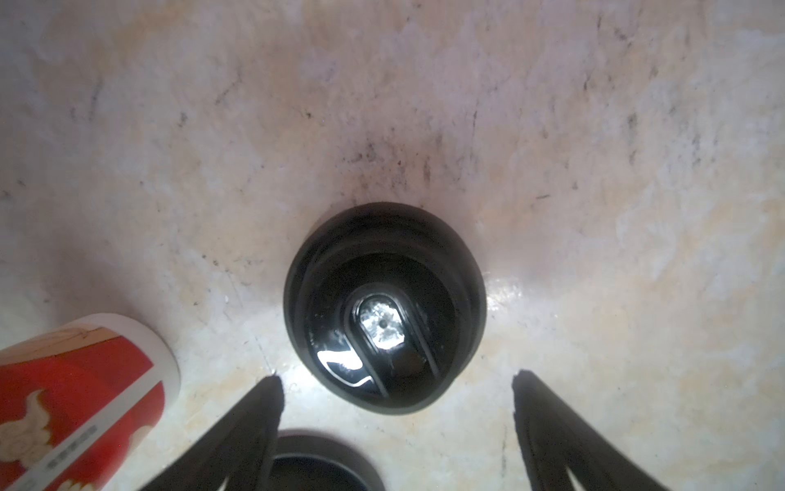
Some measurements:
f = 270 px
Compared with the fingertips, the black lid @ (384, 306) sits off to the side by 0.5 centimetres to the left.
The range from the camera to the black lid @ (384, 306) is 10.9 centimetres.
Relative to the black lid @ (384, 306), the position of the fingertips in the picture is lower.
